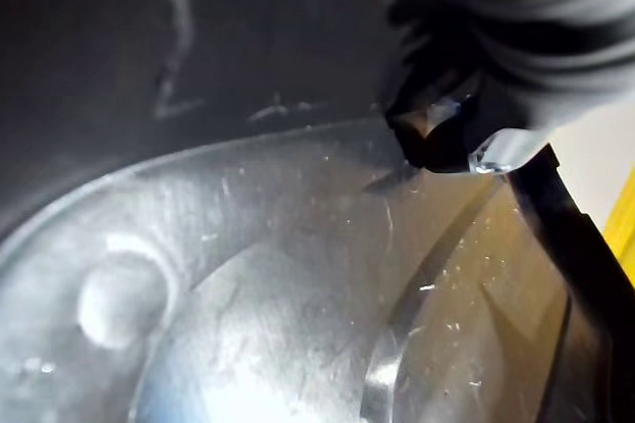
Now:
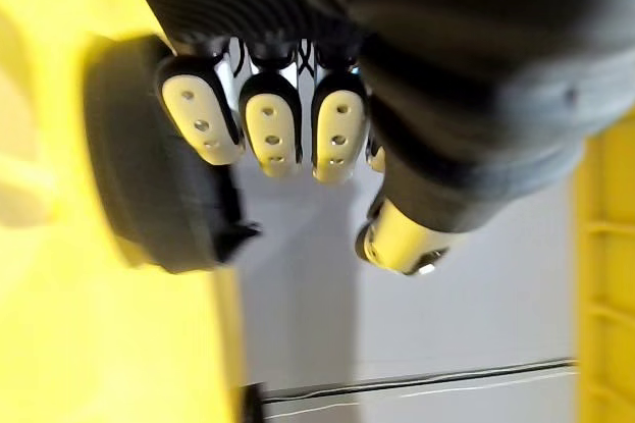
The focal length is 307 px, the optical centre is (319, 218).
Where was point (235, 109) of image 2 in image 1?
moved
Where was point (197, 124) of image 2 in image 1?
moved
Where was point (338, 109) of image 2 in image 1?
moved
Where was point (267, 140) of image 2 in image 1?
moved
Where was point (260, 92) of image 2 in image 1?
moved
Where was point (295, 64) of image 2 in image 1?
moved
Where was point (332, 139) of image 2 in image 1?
moved
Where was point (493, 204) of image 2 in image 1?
moved
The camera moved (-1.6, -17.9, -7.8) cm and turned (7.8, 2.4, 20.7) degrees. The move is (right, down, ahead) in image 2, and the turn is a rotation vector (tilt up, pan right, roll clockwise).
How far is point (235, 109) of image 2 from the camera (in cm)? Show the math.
Same point in image 1: it moved, so can't triangulate
Depth by eye ≈ 10.3 cm
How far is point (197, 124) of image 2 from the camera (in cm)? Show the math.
Same point in image 1: it moved, so can't triangulate
Depth by eye ≈ 10.3 cm
